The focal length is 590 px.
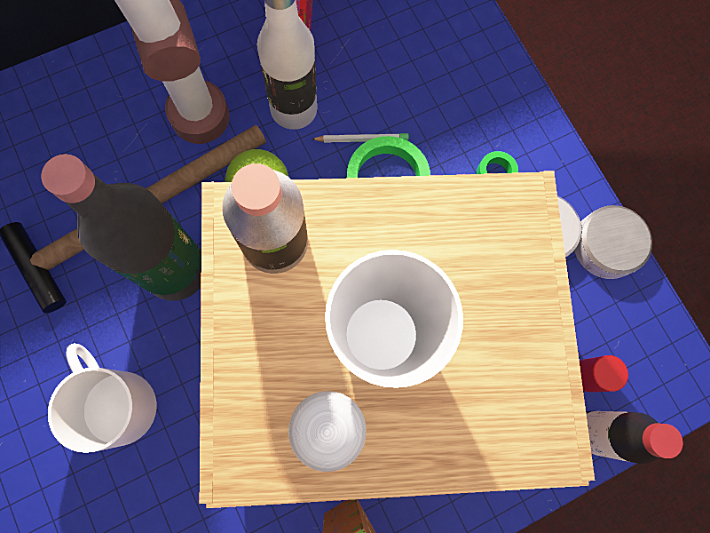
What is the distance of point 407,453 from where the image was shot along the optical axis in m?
0.457

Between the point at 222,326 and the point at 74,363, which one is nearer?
the point at 222,326

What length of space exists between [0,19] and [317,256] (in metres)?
0.505

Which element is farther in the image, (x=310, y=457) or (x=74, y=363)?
(x=74, y=363)

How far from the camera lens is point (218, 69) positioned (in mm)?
763

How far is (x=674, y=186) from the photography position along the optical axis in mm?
1708

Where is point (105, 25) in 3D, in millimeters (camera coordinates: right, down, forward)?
(-323, -311, 762)

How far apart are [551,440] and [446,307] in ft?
0.516

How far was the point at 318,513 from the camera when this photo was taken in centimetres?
64.8

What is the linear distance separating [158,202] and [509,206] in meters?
0.308

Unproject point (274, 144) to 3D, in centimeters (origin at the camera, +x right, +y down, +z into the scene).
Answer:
(-10.1, -15.4, 74.3)

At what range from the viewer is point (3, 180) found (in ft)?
2.356

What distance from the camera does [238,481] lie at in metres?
0.447

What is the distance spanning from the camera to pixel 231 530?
0.641 m

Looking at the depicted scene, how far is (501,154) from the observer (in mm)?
732

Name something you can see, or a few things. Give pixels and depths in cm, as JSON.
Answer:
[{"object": "cup", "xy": [394, 318], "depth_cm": 47.6}, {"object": "hammer", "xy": [69, 242], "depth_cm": 67.9}, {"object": "bottle", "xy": [266, 218], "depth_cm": 38.0}, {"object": "can", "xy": [613, 242], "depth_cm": 69.5}]

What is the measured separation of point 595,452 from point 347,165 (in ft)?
1.433

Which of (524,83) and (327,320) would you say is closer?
(327,320)
